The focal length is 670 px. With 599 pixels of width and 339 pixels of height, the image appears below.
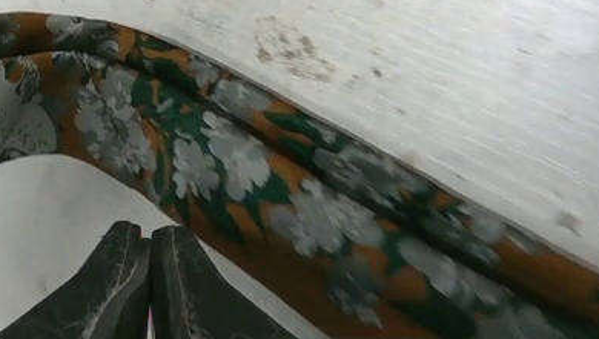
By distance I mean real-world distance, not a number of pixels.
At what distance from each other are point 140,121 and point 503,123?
0.079 meters

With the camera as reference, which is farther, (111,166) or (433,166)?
(111,166)

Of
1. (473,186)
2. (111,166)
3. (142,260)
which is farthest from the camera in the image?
(111,166)

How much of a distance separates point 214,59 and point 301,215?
4.9 centimetres

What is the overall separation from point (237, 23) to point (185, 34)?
0.016m

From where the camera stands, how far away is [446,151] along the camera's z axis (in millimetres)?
141

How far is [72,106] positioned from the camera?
160 millimetres

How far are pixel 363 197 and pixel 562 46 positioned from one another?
0.147 ft

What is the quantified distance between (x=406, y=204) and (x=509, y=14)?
0.040 m

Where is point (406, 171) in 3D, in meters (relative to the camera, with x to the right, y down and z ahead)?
(0.021, 0.000, 0.141)

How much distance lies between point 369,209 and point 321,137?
19 mm

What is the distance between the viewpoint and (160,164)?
0.157 metres

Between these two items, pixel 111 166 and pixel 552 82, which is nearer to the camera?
pixel 552 82

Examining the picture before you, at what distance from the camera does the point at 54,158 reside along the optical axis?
20.2 centimetres

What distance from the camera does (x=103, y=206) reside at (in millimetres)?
193

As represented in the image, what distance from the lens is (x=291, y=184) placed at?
0.142 meters

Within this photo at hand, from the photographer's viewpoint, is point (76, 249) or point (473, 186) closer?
point (473, 186)

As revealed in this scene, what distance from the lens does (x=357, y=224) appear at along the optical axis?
0.442 ft

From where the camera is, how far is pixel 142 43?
0.537 feet

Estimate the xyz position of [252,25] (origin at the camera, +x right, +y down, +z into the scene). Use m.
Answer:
(-0.011, -0.034, 0.159)

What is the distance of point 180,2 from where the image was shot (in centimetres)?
16.8

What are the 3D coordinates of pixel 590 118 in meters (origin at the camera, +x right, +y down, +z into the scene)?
(0.049, -0.009, 0.128)

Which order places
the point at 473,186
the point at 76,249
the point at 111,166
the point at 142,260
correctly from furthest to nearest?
the point at 76,249, the point at 111,166, the point at 473,186, the point at 142,260
